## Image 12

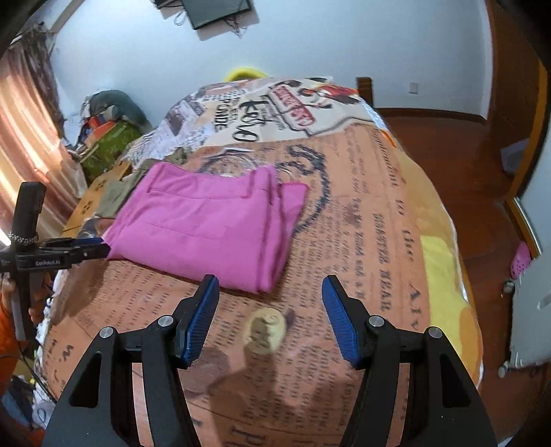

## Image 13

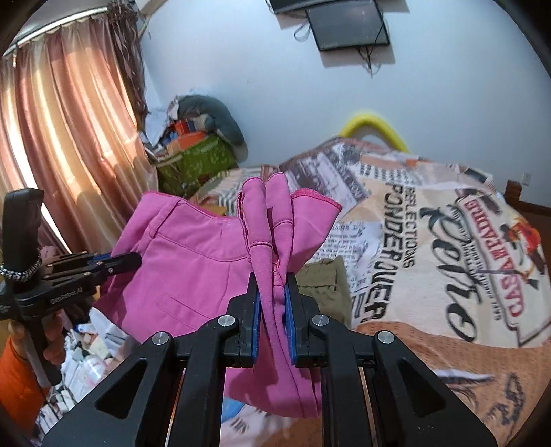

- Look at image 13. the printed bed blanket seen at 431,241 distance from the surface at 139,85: 2.245 metres
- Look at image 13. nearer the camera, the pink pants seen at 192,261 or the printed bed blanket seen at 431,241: the pink pants
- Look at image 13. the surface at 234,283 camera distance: 0.157 metres
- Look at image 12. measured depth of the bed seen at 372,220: 0.210 metres
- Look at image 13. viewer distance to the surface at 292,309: 0.085 metres
